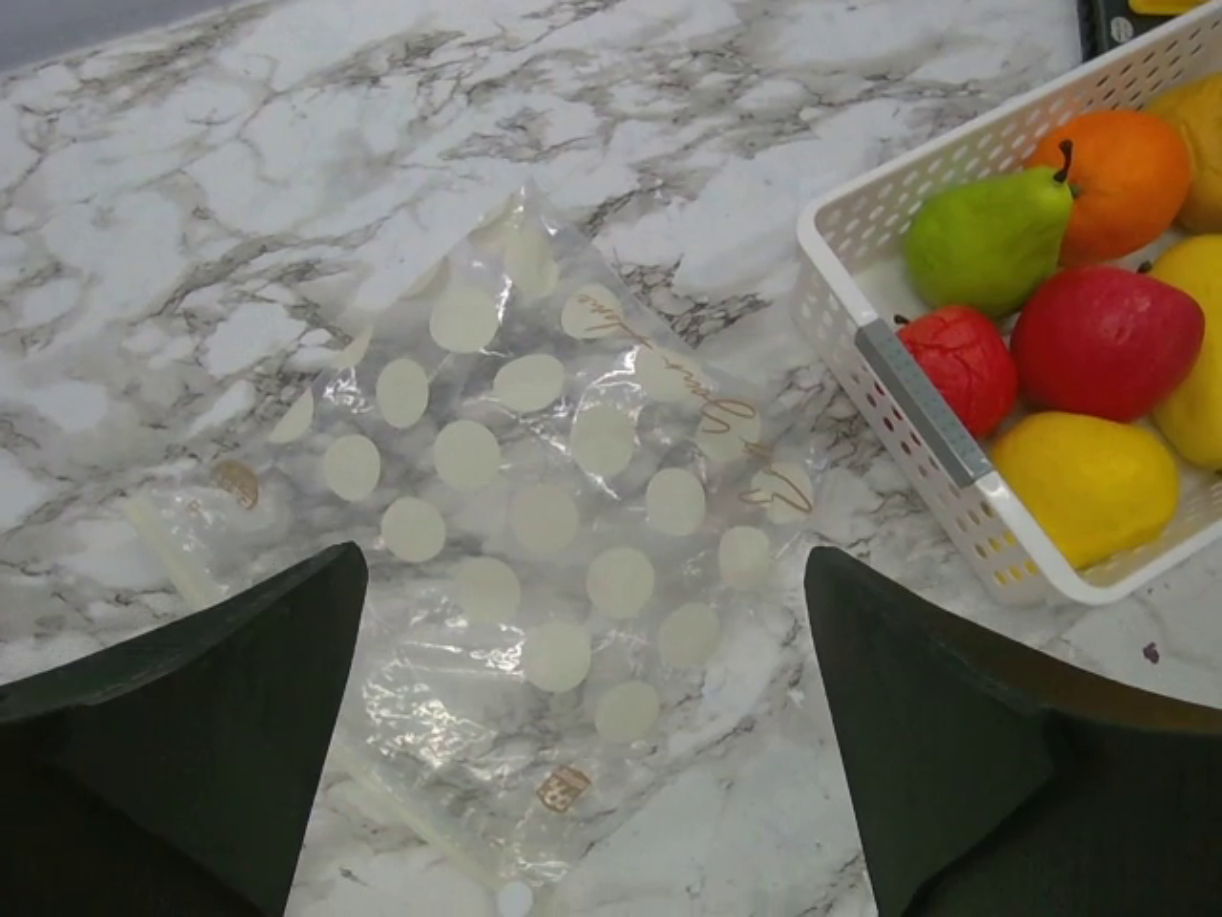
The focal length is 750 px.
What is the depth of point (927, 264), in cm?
37.9
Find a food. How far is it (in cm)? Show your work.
Location: (1104, 342)
Opposite edges: (1088, 414), (1124, 269)
Apparent size = √((1124 - 1088)² + (414 - 269)²) = 149 px
Actual size ≈ 6.5 cm
Distance = focal length · actual size / apparent size = 750 · 6.5 / 149 = 32.7 cm
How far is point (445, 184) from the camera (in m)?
0.452
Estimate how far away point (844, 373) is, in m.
0.384
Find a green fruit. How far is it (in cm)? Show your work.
Location: (982, 243)
Opposite edges: (910, 278), (1070, 215)
Apparent size = √((1070 - 910)² + (278 - 215)²) = 172 px
Actual size ≈ 7.8 cm
Distance = focal length · actual size / apparent size = 750 · 7.8 / 172 = 34.0 cm
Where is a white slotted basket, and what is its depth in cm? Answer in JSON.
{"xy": [854, 291], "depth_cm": 32.6}
